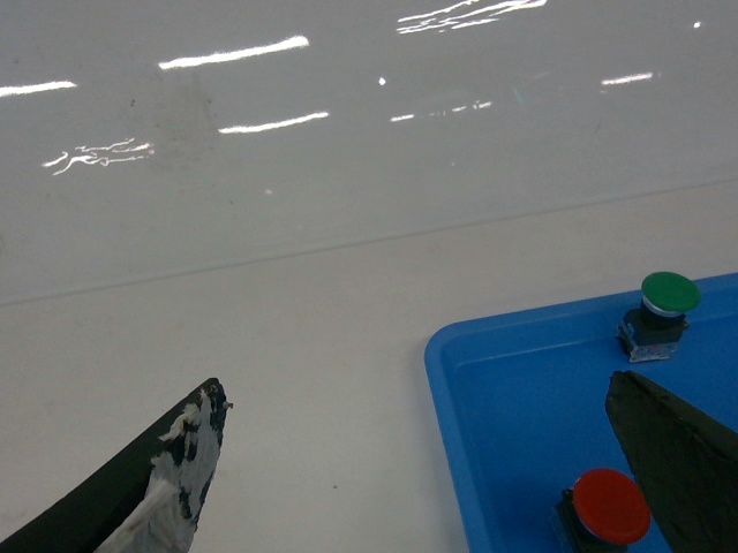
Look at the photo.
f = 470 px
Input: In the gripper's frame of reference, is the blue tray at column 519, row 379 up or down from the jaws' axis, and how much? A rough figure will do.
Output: down: 19 centimeters
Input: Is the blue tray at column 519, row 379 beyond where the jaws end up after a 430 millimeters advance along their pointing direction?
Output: no
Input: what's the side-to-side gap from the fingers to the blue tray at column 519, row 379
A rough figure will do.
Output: right: 11 centimeters
